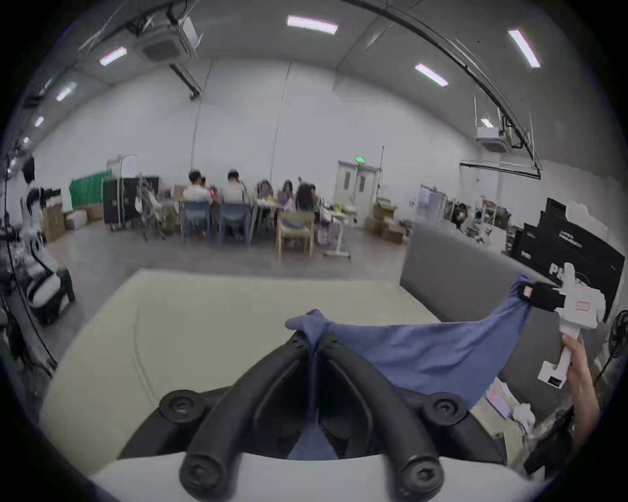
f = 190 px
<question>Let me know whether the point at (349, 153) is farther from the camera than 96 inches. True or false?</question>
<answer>true</answer>
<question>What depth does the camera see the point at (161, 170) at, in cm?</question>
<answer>426.4 centimetres</answer>
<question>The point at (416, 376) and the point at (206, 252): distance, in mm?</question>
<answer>3122 millimetres</answer>
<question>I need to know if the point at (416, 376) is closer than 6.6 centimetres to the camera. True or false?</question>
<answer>false</answer>
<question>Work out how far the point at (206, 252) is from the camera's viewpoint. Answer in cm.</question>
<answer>267.6 centimetres</answer>
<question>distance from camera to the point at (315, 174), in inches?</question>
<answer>218.5 inches</answer>
